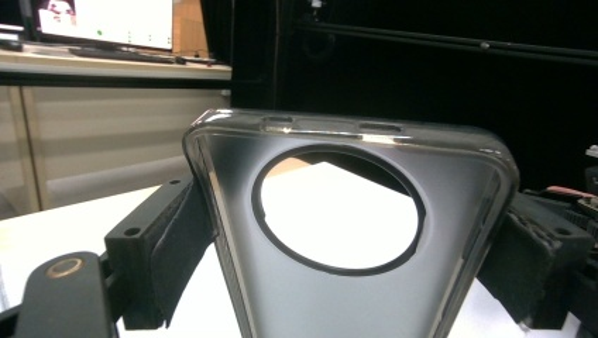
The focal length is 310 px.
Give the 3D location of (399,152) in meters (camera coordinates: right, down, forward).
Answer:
(0.021, -0.003, 0.065)

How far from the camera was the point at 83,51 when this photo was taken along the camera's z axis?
1420 millimetres

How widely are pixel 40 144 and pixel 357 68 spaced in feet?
4.515

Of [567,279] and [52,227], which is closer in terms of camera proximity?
[567,279]

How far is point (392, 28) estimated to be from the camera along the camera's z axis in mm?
1272

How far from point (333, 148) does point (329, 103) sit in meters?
1.542

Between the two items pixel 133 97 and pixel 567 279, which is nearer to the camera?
pixel 567 279

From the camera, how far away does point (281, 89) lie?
1.570 metres

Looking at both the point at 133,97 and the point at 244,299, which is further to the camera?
the point at 133,97

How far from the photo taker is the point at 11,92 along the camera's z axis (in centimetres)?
109.2

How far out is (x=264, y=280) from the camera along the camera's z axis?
0.095 meters

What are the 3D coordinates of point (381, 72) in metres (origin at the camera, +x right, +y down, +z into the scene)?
(0.363, -0.428, 1.351)

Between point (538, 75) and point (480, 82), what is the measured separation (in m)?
0.167

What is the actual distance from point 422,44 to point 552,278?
1.305m

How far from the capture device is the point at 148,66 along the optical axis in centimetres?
139.6

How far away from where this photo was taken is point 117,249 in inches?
2.46

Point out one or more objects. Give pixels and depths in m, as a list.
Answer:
- case (339,302): 0.092 m

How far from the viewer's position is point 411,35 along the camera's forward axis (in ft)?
3.979
